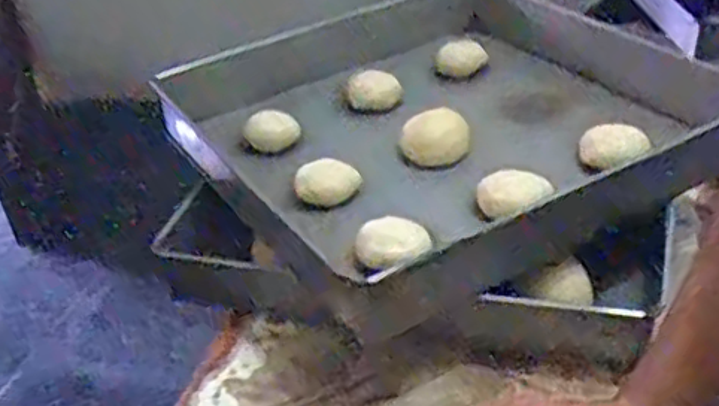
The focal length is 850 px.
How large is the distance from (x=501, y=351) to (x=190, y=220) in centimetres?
28.4

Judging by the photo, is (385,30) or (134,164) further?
(385,30)

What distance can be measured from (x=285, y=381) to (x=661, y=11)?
0.757 metres

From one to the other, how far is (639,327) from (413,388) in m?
0.170

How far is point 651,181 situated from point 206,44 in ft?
1.485

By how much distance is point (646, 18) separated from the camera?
1137 millimetres

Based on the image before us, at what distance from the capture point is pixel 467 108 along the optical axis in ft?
3.433

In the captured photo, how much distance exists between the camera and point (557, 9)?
112.6cm

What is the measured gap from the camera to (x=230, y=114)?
0.865m

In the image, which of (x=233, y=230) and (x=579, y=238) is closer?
(x=579, y=238)

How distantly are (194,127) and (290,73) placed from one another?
139mm

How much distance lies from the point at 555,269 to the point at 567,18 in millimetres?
561

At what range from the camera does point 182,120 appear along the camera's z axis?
840 mm

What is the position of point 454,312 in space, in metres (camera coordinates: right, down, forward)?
(0.073, 0.085, 0.657)

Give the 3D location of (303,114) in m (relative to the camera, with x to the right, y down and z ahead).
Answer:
(-0.057, -0.090, 0.864)

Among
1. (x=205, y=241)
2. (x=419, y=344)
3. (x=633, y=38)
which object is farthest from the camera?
(x=633, y=38)

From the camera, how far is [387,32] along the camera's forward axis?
1003 millimetres

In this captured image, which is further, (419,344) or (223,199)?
(223,199)

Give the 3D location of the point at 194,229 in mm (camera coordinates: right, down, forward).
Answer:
(-143, 23, 731)

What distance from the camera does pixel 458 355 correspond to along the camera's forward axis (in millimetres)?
649

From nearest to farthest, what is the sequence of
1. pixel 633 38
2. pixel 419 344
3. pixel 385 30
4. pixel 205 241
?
pixel 419 344 → pixel 205 241 → pixel 385 30 → pixel 633 38

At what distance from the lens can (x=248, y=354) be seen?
68.8 cm

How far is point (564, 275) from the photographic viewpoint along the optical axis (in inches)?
26.41
